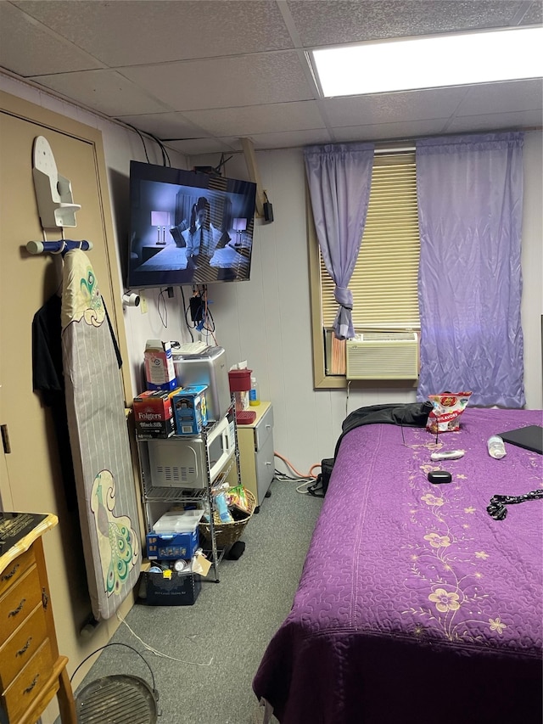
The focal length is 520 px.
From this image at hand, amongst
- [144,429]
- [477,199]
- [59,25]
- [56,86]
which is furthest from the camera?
[477,199]

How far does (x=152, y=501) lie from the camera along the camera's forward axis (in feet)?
9.09

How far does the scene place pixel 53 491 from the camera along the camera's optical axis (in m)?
2.07

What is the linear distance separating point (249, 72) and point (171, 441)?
1.73 m

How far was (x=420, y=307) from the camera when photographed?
351 centimetres

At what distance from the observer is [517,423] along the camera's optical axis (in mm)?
2801

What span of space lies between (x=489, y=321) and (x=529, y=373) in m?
0.46

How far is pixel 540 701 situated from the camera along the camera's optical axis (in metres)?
1.32

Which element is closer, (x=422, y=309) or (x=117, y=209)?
(x=117, y=209)

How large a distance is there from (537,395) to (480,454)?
136 cm

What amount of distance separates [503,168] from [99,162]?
2.42 meters

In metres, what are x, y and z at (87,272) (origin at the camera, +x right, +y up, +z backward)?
(-0.75, 0.36, -2.13)

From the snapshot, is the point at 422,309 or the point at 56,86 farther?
the point at 422,309

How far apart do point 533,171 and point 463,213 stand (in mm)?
484

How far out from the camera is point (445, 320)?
3490 mm

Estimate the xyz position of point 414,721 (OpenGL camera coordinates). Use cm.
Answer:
(38, -97, -141)

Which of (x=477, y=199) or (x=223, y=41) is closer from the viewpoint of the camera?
(x=223, y=41)

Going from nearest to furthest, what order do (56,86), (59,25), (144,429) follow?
(59,25) < (56,86) < (144,429)

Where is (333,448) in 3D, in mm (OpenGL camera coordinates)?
(459, -646, -3912)

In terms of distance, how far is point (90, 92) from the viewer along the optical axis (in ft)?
6.99

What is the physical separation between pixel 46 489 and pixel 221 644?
104 cm

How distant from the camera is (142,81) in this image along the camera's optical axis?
2.01 m

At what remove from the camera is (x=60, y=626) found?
6.82 feet
